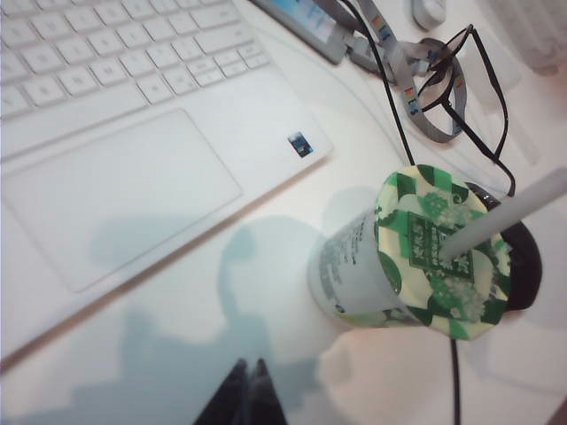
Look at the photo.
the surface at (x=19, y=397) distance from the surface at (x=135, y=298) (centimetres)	6
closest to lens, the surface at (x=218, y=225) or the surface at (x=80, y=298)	surface at (x=80, y=298)
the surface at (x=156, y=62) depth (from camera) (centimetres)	26
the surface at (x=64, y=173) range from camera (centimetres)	21
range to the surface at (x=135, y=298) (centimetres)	21
